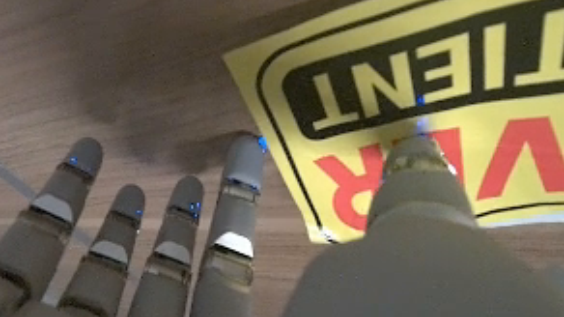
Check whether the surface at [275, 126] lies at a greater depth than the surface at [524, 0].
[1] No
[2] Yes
[2] Yes
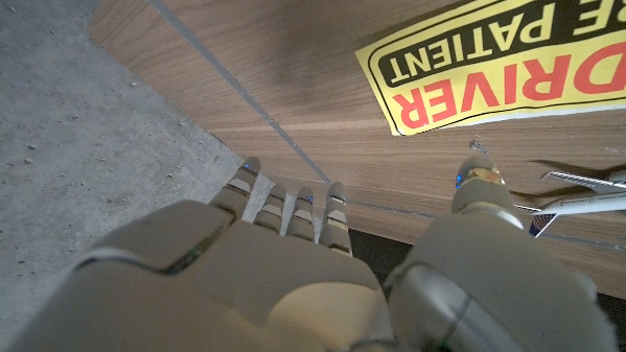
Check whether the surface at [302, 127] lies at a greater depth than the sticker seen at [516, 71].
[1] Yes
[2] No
[1] Yes
